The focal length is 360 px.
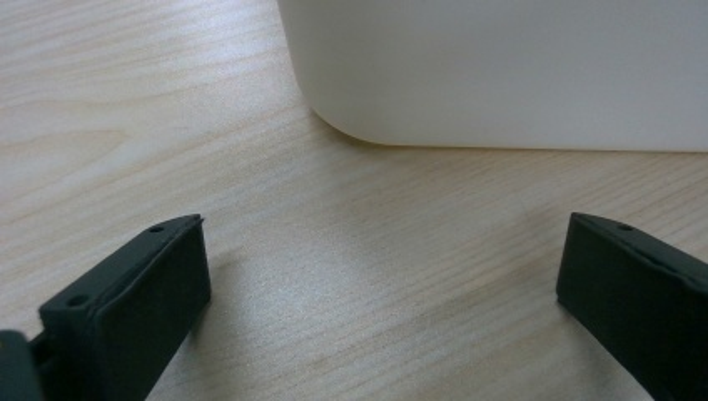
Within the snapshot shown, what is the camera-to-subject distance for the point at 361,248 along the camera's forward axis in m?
0.13

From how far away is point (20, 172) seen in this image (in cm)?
13.9

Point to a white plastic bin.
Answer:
(520,69)

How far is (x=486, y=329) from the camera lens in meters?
0.12

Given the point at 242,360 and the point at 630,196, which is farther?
the point at 630,196

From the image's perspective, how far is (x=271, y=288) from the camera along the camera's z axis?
124 millimetres

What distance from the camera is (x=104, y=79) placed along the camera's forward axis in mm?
160

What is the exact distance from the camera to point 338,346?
4.57 inches

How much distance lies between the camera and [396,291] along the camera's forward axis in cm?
12.4

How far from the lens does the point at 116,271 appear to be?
6.7 cm

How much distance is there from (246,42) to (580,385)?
19.1 cm

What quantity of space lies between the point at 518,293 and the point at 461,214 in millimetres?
33

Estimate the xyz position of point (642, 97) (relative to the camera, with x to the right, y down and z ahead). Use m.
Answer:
(0.107, -0.038, 0.134)

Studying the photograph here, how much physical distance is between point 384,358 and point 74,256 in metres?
0.11

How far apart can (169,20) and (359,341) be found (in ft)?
0.57

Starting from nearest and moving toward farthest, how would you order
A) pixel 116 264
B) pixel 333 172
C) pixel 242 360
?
pixel 116 264 < pixel 242 360 < pixel 333 172

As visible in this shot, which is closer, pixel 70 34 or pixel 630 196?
pixel 630 196

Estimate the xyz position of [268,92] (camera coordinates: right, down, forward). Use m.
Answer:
(-0.038, -0.048, 0.159)
